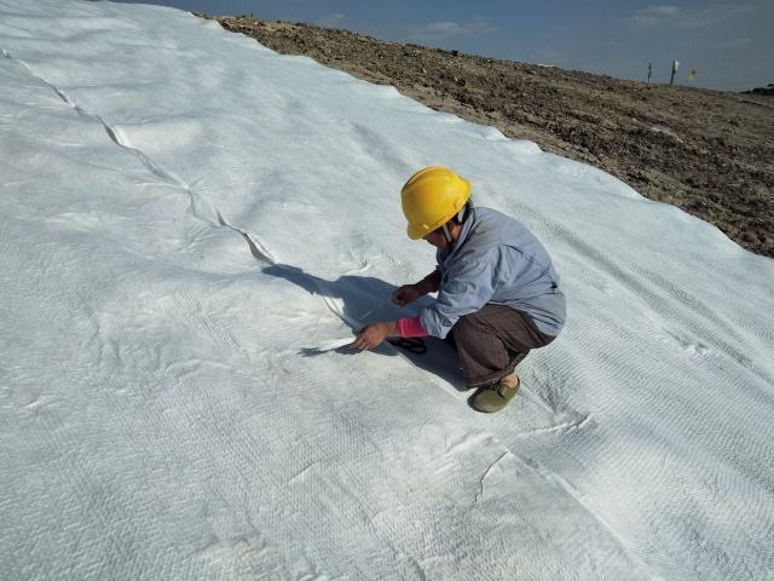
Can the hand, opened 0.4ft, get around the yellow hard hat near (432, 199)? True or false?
false
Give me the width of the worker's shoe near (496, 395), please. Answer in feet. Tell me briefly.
About 0.3ft across.
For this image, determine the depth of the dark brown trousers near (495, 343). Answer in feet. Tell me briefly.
It's roughly 8.2ft from the lens.
